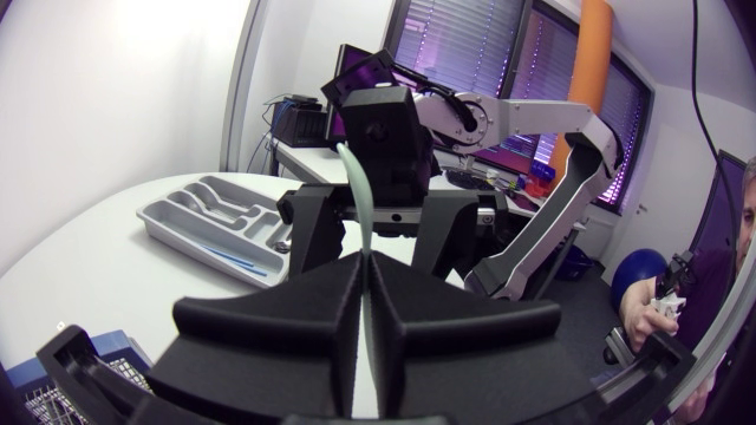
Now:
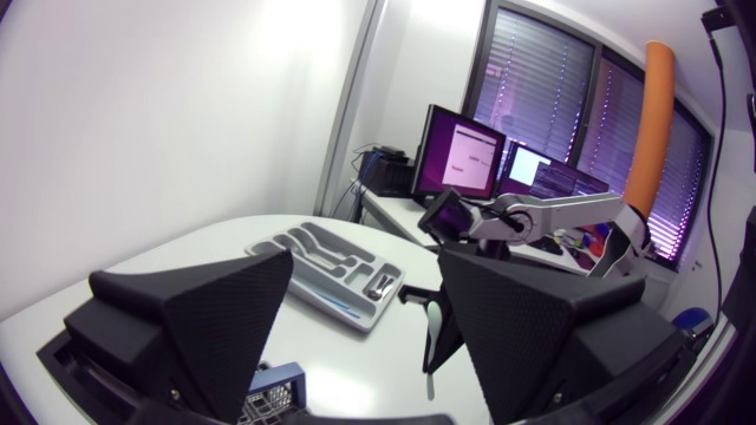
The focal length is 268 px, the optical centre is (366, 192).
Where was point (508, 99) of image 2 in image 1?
[431, 47]
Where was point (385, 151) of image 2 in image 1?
[296, 99]
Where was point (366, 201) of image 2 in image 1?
[280, 154]
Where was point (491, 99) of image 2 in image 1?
[412, 47]
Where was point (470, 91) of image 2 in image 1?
[389, 38]
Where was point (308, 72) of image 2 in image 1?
[210, 18]
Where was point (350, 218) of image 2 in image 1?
[262, 174]
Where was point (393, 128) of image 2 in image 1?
[309, 79]
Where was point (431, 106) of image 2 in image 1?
[343, 46]
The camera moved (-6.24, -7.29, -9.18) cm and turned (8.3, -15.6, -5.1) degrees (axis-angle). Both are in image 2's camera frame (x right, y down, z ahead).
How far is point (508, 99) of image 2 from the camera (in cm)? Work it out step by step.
Match in image 1: (431, 47)
Lens distortion: too large to triangulate
Estimated depth ~ 201.7 cm
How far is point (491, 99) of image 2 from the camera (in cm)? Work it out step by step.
Match in image 1: (412, 47)
Lens distortion: too large to triangulate
Estimated depth ~ 206.4 cm
